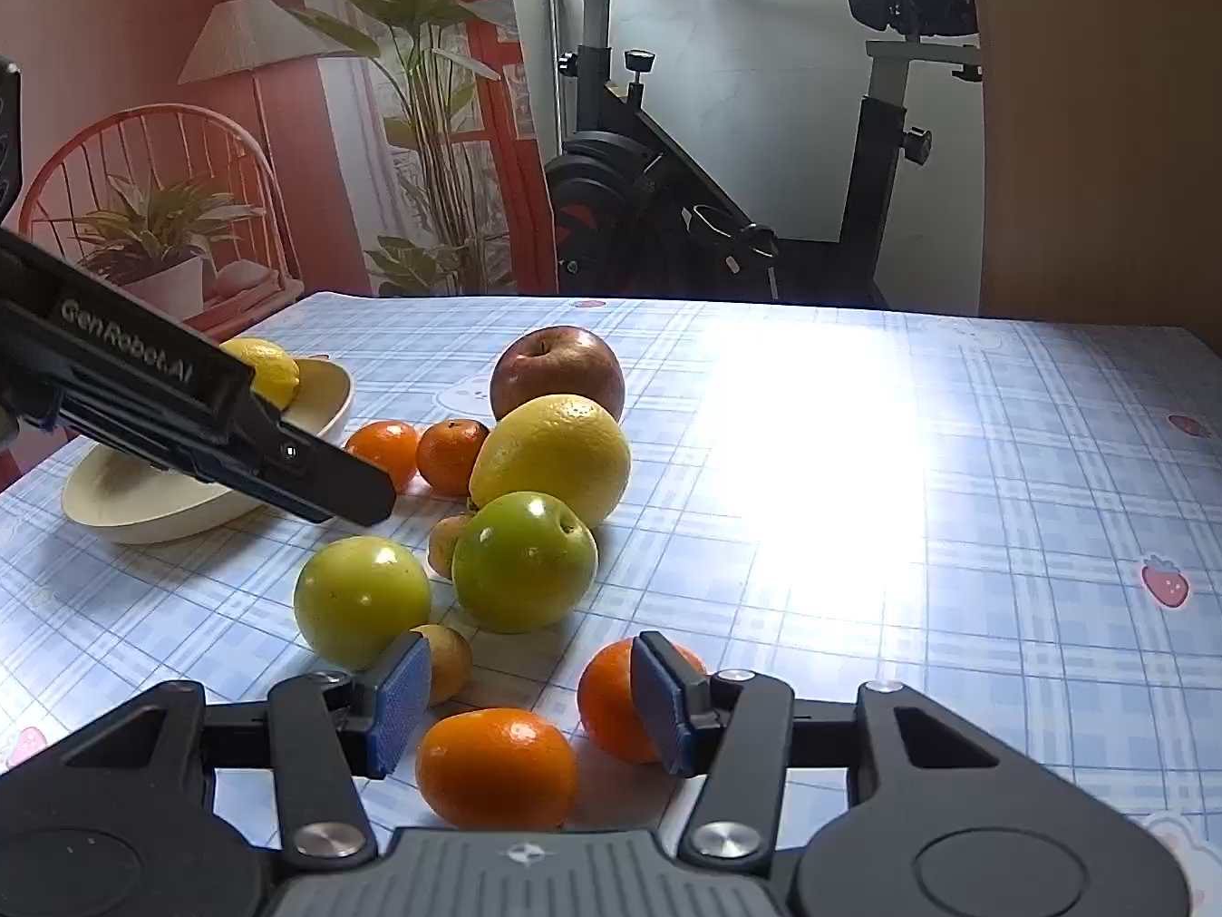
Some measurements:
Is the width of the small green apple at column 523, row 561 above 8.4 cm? nope
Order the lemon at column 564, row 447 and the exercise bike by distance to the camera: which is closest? the lemon
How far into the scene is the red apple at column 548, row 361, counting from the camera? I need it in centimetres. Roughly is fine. approximately 30 cm
